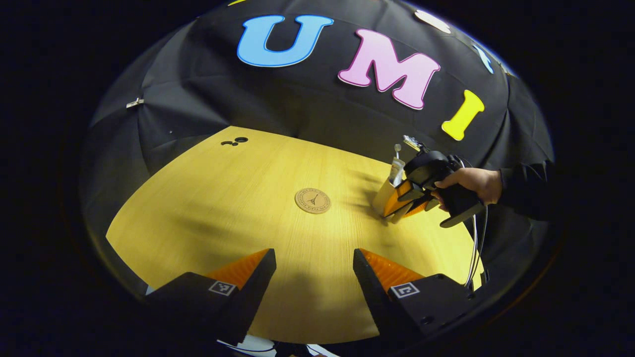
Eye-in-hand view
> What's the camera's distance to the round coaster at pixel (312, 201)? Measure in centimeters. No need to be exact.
38
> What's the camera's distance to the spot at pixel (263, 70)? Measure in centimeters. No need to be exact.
40
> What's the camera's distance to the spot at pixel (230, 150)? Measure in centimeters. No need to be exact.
46
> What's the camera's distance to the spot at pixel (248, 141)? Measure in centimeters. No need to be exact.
54
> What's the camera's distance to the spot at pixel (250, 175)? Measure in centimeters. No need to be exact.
40
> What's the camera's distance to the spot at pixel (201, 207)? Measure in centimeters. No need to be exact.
27
